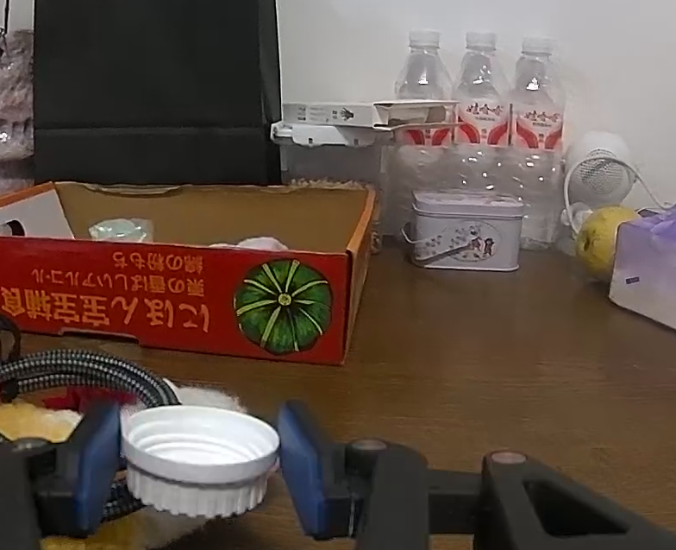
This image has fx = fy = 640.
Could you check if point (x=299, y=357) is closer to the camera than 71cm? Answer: yes
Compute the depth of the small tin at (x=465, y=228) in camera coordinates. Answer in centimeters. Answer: 58.4cm
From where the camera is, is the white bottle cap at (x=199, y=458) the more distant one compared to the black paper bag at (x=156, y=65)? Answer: no
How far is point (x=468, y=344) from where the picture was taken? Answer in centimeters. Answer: 42.6cm
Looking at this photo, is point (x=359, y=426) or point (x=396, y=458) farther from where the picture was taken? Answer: point (x=359, y=426)
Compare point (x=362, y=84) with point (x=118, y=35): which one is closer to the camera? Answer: point (x=118, y=35)
